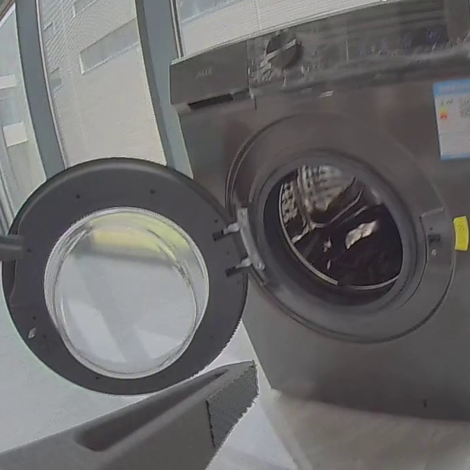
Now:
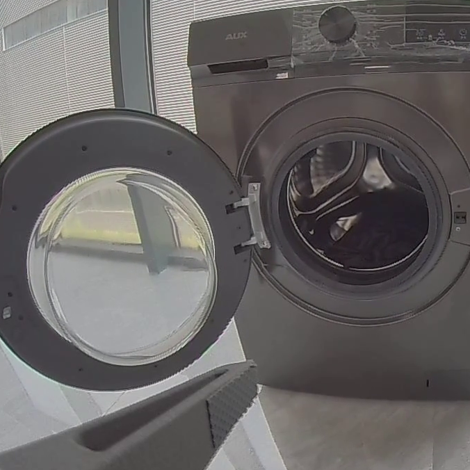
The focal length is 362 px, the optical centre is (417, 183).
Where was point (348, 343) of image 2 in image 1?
[346, 359]
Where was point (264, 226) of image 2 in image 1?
[257, 248]
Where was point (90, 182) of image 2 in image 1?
[90, 223]
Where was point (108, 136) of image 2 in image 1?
[96, 184]
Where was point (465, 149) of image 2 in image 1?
[427, 168]
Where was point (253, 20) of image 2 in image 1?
[217, 56]
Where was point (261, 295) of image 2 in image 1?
[263, 312]
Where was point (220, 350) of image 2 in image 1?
[251, 354]
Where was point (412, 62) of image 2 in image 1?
[360, 80]
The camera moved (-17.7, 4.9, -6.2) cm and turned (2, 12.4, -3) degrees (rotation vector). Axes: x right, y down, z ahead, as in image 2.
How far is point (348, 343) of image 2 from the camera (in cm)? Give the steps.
In image 1: (346, 359)
Lens distortion: too large to triangulate
Depth ≈ 71.3 cm
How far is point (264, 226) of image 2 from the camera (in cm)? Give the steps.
In image 1: (257, 248)
Lens distortion: too large to triangulate
Depth ≈ 65.3 cm
